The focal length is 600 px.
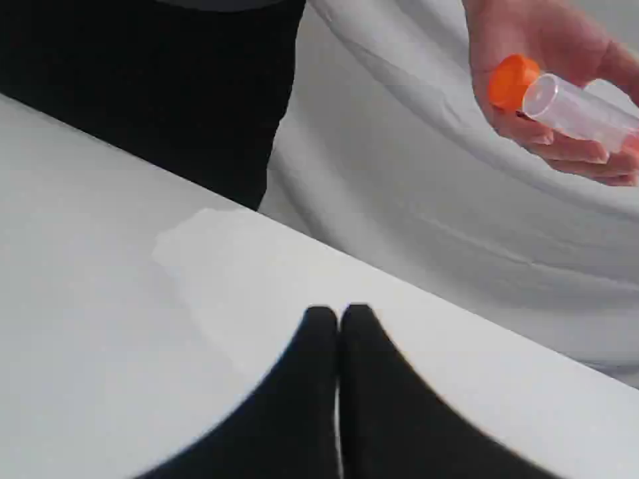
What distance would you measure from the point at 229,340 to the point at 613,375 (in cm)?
123.9

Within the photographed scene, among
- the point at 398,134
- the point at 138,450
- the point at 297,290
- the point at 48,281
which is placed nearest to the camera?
the point at 138,450

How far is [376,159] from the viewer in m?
1.216

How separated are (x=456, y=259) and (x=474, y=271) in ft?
0.166

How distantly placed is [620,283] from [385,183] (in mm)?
563

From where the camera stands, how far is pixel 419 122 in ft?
3.787

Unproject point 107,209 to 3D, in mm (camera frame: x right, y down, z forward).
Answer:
(-202, -29, 579)

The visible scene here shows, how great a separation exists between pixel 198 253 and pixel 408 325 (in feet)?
0.768

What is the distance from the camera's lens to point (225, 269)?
0.580 metres

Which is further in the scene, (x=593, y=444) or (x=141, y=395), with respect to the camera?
(x=593, y=444)

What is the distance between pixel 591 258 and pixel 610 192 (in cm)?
16.3

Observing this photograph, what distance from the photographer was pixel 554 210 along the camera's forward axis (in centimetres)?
121.2

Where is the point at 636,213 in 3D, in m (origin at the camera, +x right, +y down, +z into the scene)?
(0.635, -0.053, 1.196)

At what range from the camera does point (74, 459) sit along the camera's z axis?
1.142ft

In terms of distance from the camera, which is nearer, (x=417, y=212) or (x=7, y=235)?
(x=7, y=235)

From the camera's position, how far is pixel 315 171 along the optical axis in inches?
49.33

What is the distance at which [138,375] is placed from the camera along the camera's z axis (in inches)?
16.49

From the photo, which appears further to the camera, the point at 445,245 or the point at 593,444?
the point at 445,245

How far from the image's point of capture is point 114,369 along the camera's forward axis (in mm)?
414

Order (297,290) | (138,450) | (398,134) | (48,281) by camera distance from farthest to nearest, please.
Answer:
(398,134) → (297,290) → (48,281) → (138,450)

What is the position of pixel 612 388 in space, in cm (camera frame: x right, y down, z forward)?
(35.7, 18.1, 74.0)

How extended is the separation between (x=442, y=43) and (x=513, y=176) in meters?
0.300

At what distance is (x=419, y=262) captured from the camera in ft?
4.395
